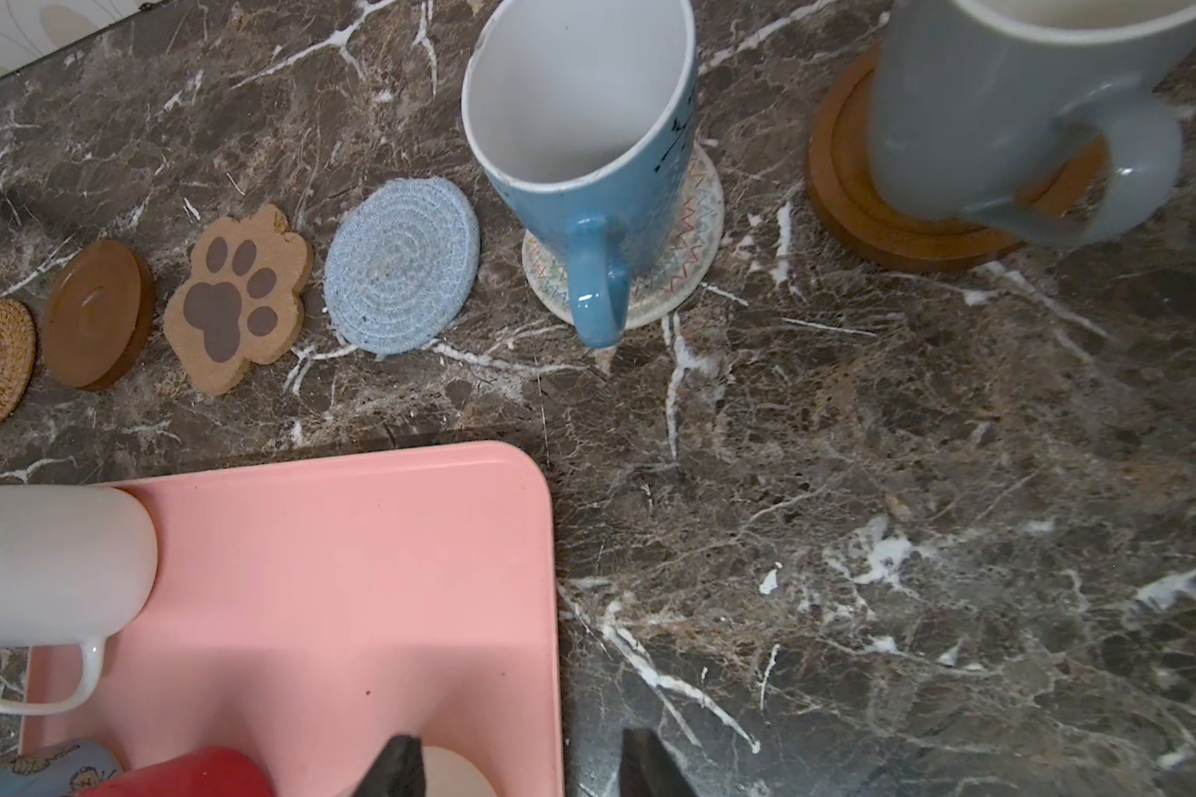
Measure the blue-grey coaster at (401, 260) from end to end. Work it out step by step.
Real span ≈ 10.4 cm
Edge pixels: (401, 180), (401, 351)
Apparent span = 351 - 180 = 171 px
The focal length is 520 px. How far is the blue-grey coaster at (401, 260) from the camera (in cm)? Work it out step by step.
Depth = focal length · real span / apparent span = 520 · 10.4 / 171 = 31.6 cm
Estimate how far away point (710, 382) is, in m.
0.26
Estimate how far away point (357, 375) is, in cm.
32.4
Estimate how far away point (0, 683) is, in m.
0.39
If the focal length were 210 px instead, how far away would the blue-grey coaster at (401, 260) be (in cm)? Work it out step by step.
Depth = focal length · real span / apparent span = 210 · 10.4 / 171 = 12.8 cm
